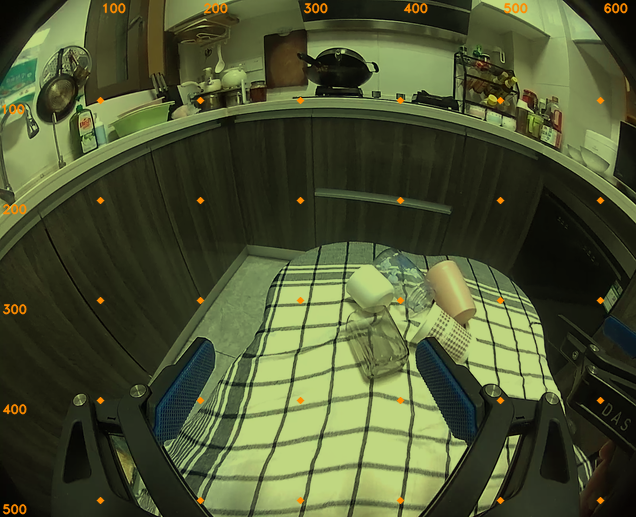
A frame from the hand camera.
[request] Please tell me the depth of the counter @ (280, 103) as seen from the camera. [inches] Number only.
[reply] 30.8
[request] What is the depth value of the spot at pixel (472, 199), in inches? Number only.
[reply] 32.8
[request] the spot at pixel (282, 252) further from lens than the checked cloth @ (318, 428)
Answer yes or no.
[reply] yes
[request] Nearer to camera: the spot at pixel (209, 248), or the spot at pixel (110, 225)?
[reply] spot at pixel (110, 225)
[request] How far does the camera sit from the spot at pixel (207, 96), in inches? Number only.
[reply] 43.9
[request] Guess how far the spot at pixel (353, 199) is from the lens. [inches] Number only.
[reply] 39.3
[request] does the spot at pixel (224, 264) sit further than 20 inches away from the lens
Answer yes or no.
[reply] yes
